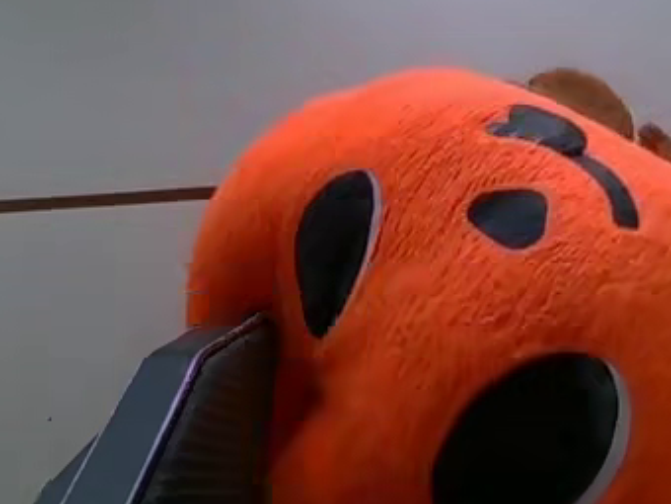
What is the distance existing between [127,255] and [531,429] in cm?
8.3

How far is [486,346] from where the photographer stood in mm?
77

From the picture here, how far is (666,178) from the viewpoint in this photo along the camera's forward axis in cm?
8.8

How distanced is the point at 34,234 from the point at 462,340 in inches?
3.61

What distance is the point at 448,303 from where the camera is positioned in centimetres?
8.1

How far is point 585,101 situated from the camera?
0.128 m

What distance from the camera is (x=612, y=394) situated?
0.245ft

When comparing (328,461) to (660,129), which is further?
(660,129)

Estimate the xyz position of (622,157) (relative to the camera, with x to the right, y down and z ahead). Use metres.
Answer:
(0.035, -0.011, 0.091)

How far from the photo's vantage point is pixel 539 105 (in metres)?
0.098

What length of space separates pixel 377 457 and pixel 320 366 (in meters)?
0.015

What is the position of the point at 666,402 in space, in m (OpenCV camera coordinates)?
(0.033, 0.015, 0.074)

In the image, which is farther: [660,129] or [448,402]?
[660,129]

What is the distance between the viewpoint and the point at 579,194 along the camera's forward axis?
0.084 meters

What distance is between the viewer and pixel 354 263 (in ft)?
0.298

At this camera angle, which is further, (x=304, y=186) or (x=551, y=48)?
(x=551, y=48)

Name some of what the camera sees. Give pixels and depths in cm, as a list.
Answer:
- orange toy (520,384): 7.6 cm

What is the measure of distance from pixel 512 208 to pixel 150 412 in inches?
1.68
